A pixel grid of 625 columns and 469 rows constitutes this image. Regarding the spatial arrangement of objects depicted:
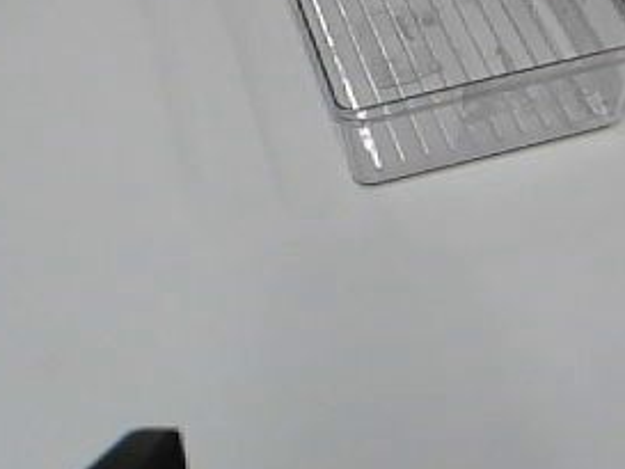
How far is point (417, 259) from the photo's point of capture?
1.472 feet

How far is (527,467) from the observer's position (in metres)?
0.387

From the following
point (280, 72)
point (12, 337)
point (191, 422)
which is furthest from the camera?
point (280, 72)

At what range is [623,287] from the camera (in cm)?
43.0

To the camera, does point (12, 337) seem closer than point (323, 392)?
No

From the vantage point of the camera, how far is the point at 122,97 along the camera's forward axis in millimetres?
522

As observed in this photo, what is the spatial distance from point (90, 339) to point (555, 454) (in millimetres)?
179

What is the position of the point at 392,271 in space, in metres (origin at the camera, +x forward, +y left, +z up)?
(0.446, -0.032, -0.015)

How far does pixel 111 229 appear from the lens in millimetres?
473

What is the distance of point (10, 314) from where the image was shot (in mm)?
451

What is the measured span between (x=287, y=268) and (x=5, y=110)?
0.160m

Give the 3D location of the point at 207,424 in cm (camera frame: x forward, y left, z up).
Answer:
(41.2, 3.7, -6.8)

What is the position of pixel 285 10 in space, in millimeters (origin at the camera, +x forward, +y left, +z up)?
(553, 13, 109)

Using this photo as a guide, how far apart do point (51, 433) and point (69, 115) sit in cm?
16.1

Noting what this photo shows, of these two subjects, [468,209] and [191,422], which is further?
[468,209]

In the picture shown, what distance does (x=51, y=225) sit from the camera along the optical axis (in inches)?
18.82

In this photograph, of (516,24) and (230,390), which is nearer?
(230,390)

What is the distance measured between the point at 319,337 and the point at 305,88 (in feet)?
0.448

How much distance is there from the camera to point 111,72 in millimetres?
534

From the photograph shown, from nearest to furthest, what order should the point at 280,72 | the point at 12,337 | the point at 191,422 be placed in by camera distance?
the point at 191,422 < the point at 12,337 < the point at 280,72

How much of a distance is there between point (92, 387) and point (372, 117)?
0.474 ft

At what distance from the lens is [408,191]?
47.1cm

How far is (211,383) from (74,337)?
0.058m
